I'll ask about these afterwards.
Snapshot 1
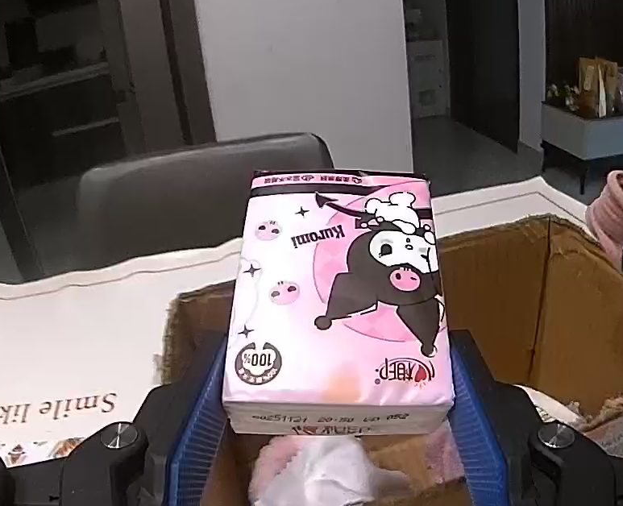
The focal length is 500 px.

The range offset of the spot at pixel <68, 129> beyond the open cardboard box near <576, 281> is 271.0 centimetres.
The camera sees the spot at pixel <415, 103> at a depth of 344.9 centimetres.
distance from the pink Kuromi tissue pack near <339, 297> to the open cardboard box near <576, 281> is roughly 21.4 centimetres
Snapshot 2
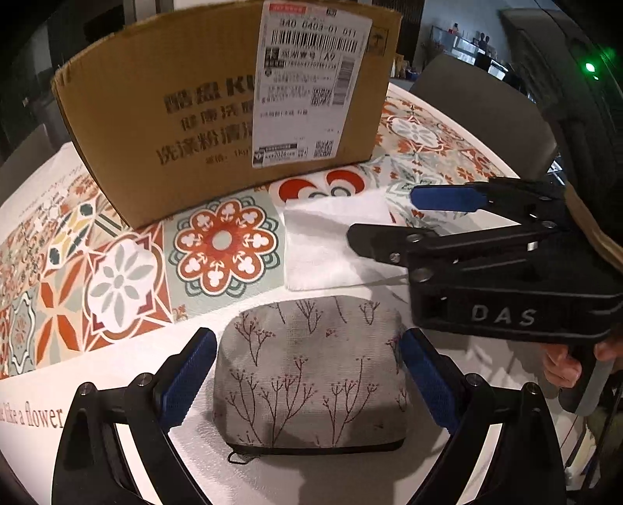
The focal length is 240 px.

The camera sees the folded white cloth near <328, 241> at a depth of 15.3 centimetres.
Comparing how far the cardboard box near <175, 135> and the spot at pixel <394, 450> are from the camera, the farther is the cardboard box near <175, 135>.
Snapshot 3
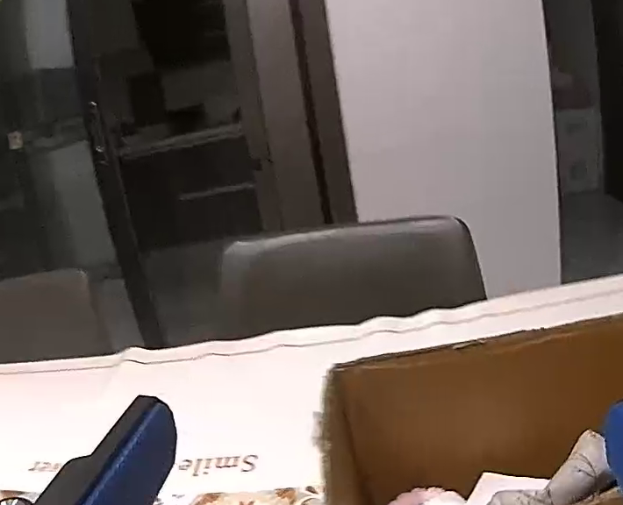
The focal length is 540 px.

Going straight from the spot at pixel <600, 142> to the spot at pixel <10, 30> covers 342.7 centimetres.
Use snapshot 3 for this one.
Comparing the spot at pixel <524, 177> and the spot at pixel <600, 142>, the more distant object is the spot at pixel <600, 142>.
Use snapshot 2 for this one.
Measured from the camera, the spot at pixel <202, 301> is 13.7 centimetres away.
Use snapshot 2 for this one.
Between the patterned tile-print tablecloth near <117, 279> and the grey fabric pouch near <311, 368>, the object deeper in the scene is the patterned tile-print tablecloth.
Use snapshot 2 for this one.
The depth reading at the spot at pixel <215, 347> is 10.9 centimetres.
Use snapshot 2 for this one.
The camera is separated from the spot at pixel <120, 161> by 10.9 centimetres.
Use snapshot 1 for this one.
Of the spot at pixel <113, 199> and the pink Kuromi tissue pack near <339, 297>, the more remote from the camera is the spot at pixel <113, 199>.
